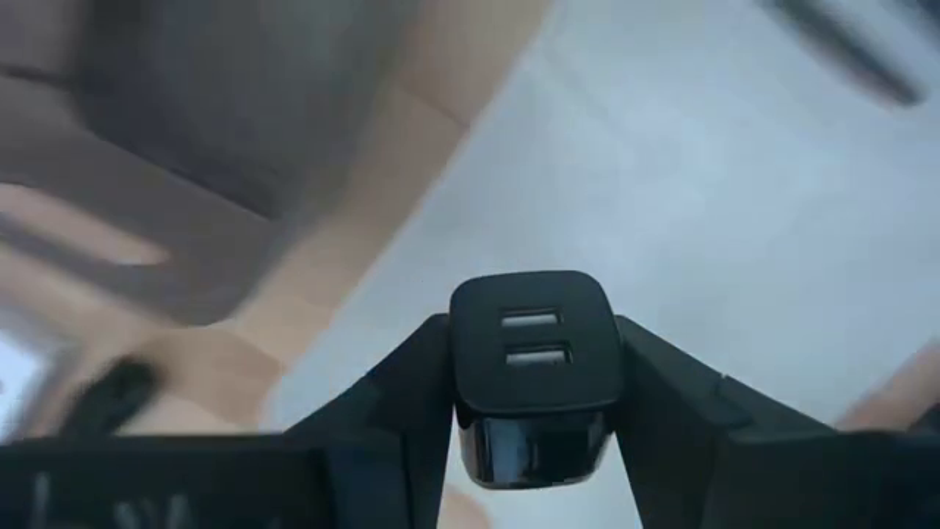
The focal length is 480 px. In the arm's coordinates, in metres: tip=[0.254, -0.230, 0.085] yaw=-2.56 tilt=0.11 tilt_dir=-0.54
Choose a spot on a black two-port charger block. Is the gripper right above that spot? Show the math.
Black two-port charger block: pixel (530, 373)
Going straight down, the gripper lands at: (515, 346)
Gap right in the picture ≈ 0.002 m
Gap up in the picture ≈ 0.006 m, ignoring height (the point only appears below the landing spot because of the viewpoint)
Picture right, in the arm's axes = (cos(yaw), sin(yaw)) = (cos(-2.56), sin(-2.56)) = (-0.836, -0.549)
Picture up, in the arm's axes = (-sin(yaw), cos(yaw)) = (0.549, -0.836)
Move = gap right * picture right + gap up * picture up = 0.002 * (-0.836, -0.549) + 0.006 * (0.549, -0.836) = (0.002, -0.006) m
Goal = tip + move = (0.254, -0.230) + (0.002, -0.006) = (0.256, -0.236) m
Distance to move = sqrt(0.002^2 + (-0.006)^2) = 0.006 m
Lined up (within 0.02 m)? 0.006 < 0.02, so yes
